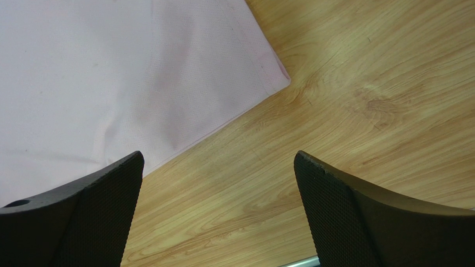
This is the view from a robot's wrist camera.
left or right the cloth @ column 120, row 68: left
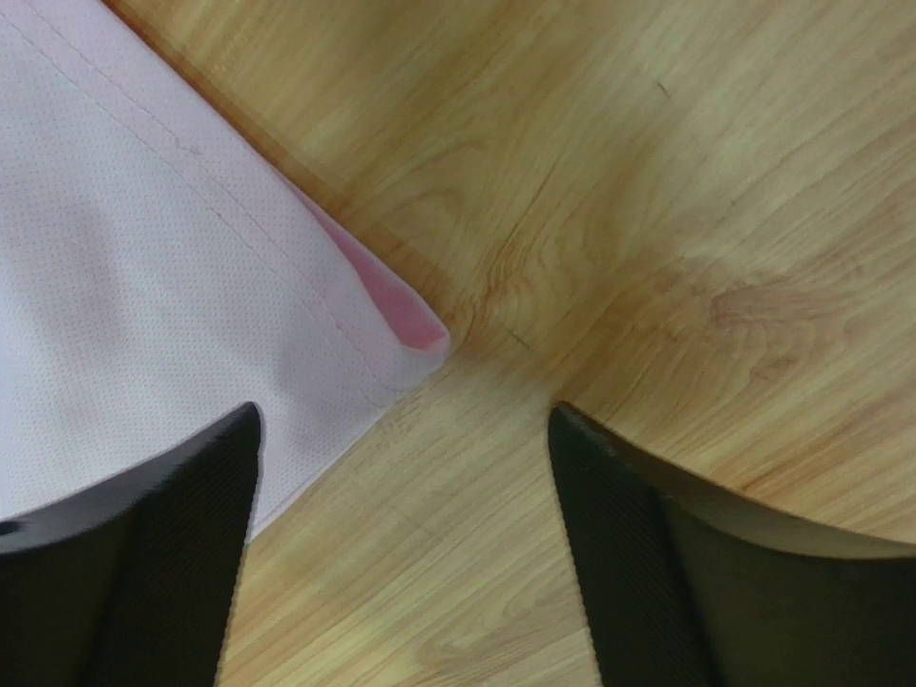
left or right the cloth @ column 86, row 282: left
